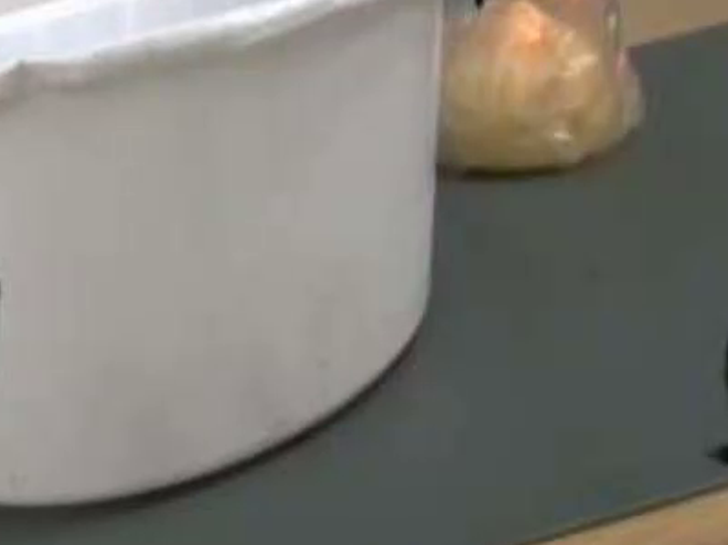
Between point (412,158) and point (516,512), which is nearer the lens?
a) point (516,512)
b) point (412,158)
a
What's the depth of point (141,436) in this frame?
a) 0.234 metres
b) 0.476 metres
a
Guess how far point (15,496) is from the lens.
a) 0.240 metres
b) 0.339 metres
a
camera to point (533,467) distance pls
a) 0.234 metres
b) 0.118 metres
a
